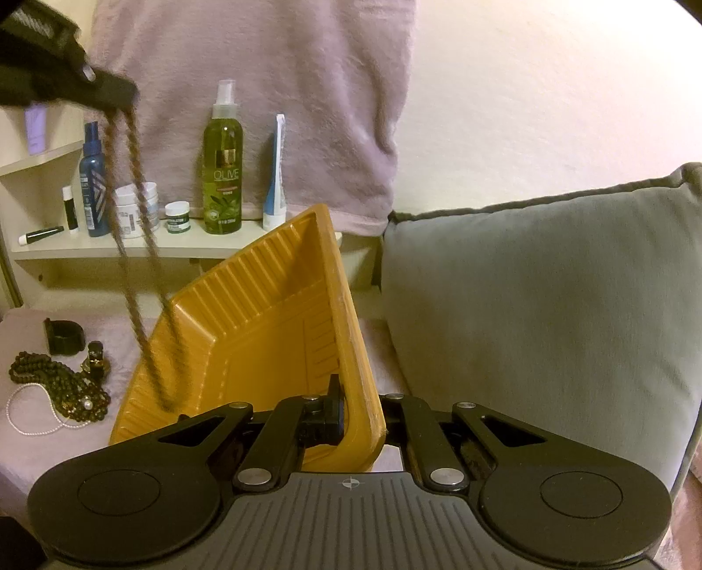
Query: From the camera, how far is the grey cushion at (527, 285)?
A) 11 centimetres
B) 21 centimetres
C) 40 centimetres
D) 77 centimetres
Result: B
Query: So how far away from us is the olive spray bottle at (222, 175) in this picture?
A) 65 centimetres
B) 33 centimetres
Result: B
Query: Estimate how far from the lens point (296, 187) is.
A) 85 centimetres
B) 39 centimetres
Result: B
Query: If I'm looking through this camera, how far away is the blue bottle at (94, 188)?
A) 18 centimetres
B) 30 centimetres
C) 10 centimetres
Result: B
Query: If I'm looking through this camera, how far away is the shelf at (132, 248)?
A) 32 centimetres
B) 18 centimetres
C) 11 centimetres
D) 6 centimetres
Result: A
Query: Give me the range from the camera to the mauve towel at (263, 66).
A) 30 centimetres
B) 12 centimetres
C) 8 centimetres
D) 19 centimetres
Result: A
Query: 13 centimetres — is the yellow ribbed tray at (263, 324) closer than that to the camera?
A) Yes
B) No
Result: B
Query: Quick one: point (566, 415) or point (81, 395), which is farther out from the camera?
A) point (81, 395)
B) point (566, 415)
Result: A
